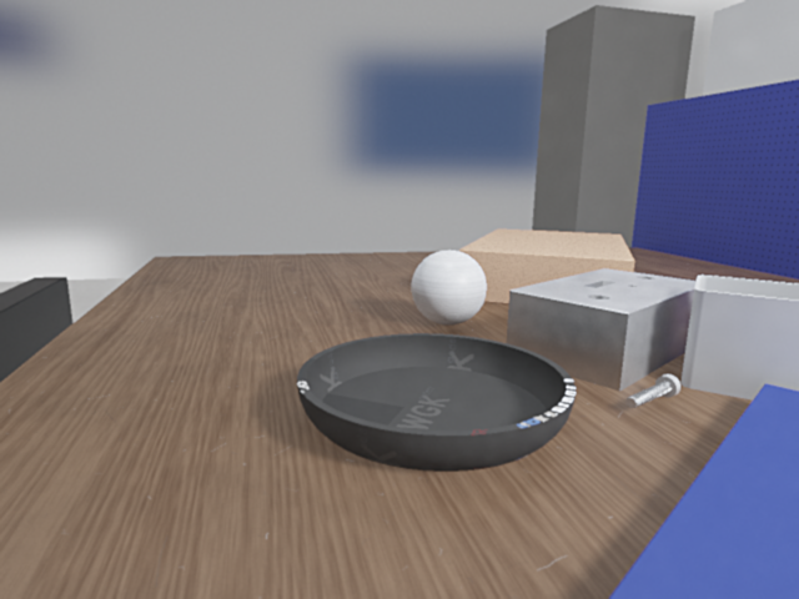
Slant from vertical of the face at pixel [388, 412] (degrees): 90
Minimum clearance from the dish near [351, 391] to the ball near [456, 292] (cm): 7
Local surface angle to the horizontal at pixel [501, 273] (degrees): 90
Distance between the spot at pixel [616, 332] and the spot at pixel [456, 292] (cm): 12
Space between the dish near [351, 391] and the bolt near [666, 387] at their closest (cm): 3
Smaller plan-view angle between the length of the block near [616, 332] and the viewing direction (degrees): 46
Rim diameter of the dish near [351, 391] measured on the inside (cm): 12
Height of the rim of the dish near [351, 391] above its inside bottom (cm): 2
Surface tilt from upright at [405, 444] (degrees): 8
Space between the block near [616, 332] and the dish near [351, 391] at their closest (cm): 3
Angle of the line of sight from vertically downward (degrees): 77
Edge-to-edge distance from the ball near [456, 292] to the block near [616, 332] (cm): 5
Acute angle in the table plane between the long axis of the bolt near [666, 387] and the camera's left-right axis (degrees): 38
